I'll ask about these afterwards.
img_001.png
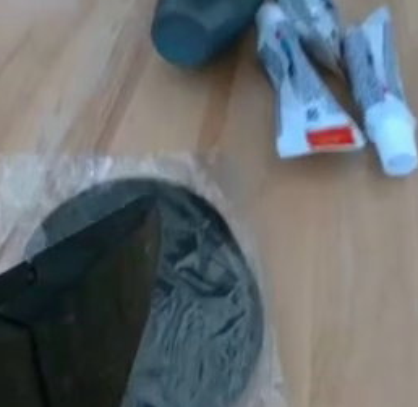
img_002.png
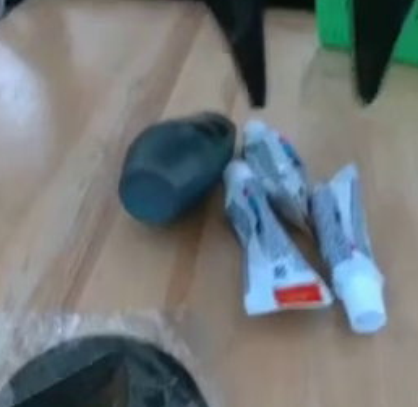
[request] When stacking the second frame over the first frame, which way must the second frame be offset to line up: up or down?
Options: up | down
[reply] up
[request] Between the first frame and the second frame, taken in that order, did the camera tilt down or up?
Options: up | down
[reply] up
